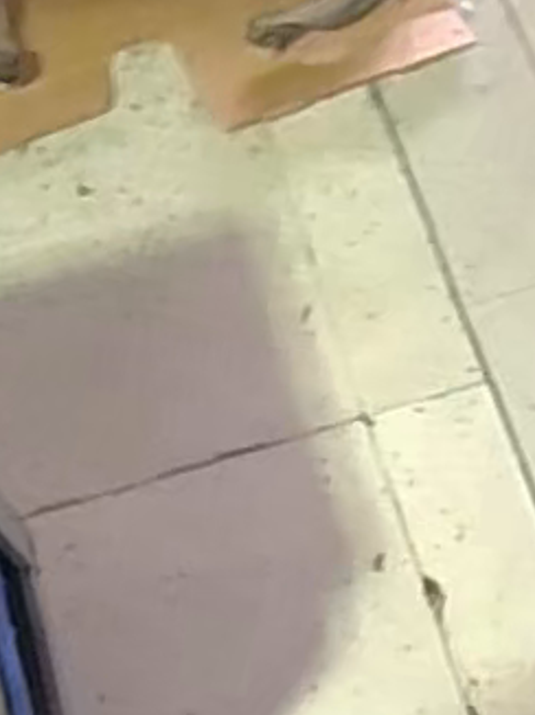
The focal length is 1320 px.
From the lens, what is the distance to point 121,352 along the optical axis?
144.2cm

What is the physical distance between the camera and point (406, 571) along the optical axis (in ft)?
4.432

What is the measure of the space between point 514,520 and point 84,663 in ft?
1.515

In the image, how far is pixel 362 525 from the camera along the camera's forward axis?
136.8 centimetres

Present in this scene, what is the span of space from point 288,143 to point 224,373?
27.7 centimetres

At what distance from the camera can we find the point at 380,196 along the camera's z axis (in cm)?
148.2

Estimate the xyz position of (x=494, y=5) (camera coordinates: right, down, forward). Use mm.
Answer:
(266, -413, 1562)

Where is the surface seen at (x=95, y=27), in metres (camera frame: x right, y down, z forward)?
(-0.211, -0.403, 1.615)

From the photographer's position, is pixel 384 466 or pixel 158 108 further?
pixel 158 108

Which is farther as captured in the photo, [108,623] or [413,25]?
[413,25]

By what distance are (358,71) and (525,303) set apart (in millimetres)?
341

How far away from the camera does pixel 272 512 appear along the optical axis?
137.8cm

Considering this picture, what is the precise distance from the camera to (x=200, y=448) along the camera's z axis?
1.407 m

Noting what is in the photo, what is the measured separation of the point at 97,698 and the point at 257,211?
55.5 cm

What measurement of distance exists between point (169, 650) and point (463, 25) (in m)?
0.795

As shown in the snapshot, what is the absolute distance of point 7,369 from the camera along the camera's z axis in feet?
4.689

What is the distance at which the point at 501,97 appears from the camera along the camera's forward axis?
1.535m

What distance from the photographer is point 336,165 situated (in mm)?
1495

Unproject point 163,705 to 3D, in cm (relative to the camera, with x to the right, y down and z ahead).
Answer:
(-10.4, 34.8, 130.6)

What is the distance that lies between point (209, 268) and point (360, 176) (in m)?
0.201
